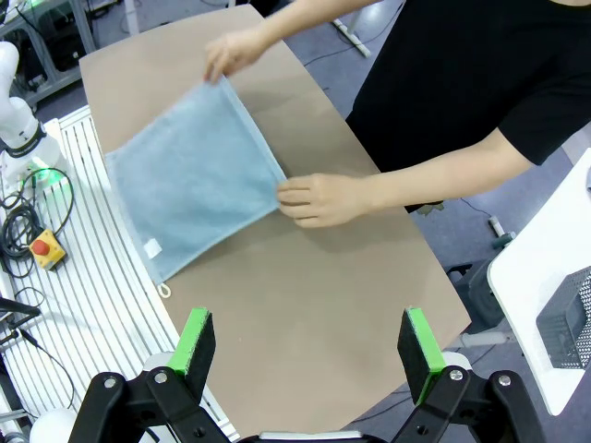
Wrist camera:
From the lens, pixel (379, 84) is about 73.5 cm away.
Pixel (245, 299) sits 65.7 cm from the camera.
From the viewpoint of this photo, pixel (77, 323) is 68.5 cm away.
Between pixel (78, 311) and pixel (522, 57), the object deeper in the scene is pixel (78, 311).
A string stretched from pixel (77, 323) to pixel (379, 84) would measure 94.6 cm.
